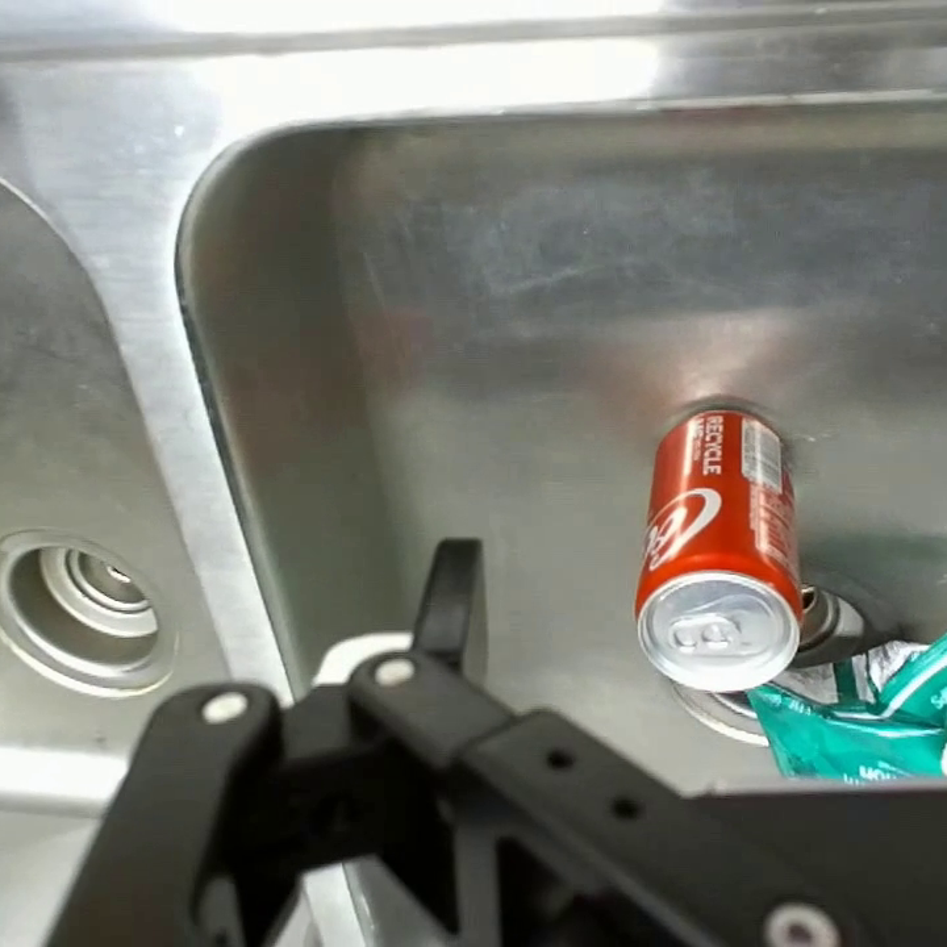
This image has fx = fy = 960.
the green packet @ column 888, row 731 / the can @ column 718, row 609 distance (centimetres): 13.3
the can vs the green packet nearer camera: can
the can - width (centimetres): 5.2
